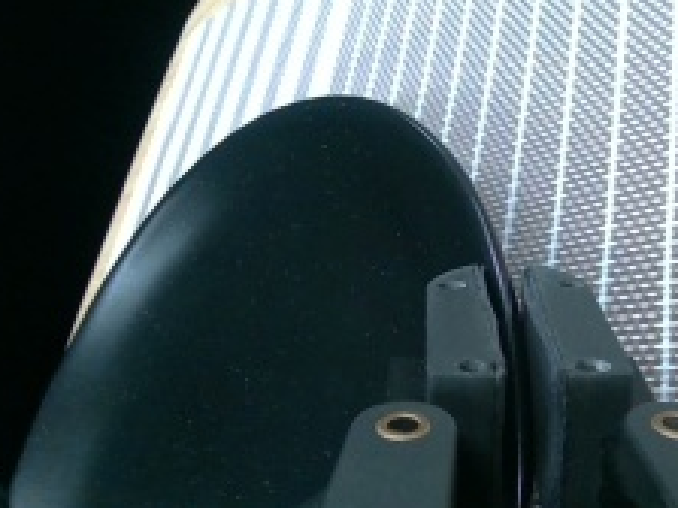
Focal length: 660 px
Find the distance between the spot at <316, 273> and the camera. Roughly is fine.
19 centimetres

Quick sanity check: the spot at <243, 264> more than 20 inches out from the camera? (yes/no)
No

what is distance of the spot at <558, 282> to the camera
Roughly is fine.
9 centimetres

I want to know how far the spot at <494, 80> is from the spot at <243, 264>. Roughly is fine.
10 centimetres

